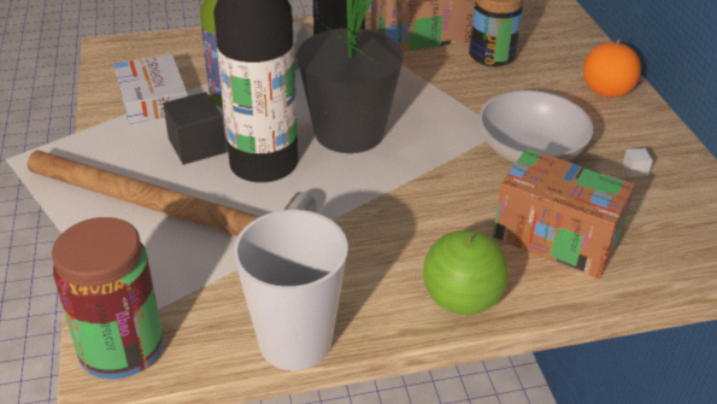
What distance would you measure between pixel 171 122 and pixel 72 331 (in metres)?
0.300

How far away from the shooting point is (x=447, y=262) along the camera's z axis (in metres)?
0.737

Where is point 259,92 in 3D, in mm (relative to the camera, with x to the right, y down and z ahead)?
(-98, -108, 836)

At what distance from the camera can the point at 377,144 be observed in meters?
0.963

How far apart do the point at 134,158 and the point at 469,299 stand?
0.421 m

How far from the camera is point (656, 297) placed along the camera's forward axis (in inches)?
31.31

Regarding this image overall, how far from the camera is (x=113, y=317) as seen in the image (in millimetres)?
665

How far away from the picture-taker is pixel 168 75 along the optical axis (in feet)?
3.333

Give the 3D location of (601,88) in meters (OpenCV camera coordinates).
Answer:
(0.296, -0.138, 1.022)

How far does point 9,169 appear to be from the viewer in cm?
203.6

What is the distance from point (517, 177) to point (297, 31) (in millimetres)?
427

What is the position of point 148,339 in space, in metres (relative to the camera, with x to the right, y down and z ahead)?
(-0.172, 0.112, 0.706)

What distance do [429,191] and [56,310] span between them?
106.8 centimetres

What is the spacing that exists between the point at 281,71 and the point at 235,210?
0.144 m

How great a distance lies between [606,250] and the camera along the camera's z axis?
0.786 metres

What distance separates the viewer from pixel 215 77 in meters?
0.993

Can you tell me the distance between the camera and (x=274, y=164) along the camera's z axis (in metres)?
0.900
